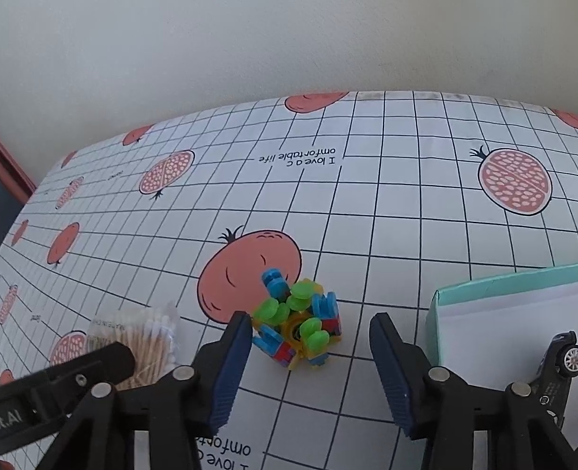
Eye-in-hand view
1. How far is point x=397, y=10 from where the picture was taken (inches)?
Around 9.0 in.
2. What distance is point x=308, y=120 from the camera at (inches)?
Around 10.4 in.
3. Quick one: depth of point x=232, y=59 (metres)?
Around 0.342 m.
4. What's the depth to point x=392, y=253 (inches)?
Around 6.2 in.
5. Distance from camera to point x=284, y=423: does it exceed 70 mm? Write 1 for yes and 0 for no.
1
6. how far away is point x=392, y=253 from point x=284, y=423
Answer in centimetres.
Around 10.9 cm.
